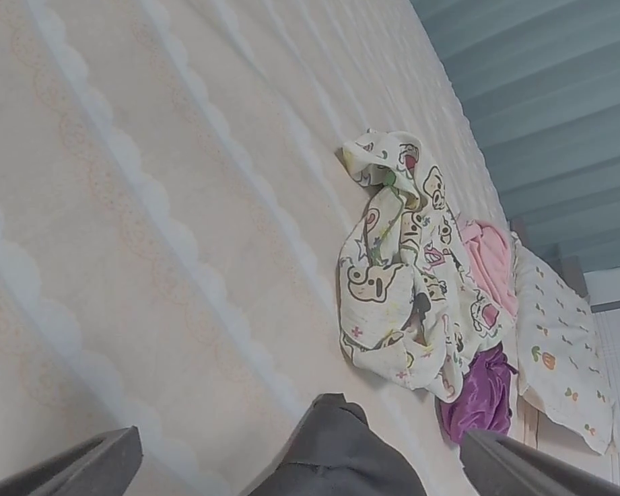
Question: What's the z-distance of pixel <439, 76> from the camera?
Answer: ~936 millimetres

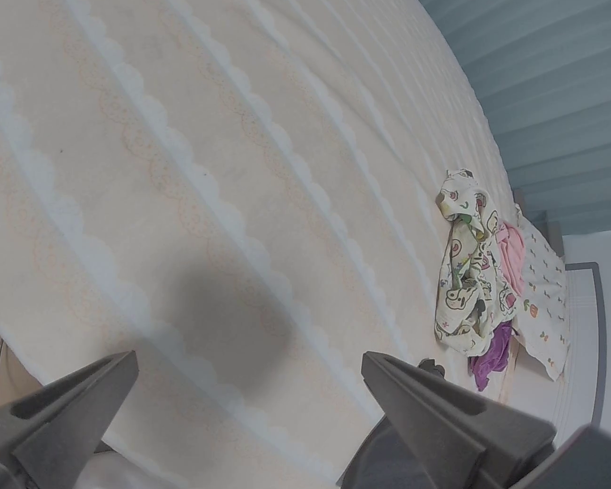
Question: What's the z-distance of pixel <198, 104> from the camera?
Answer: ~139 millimetres

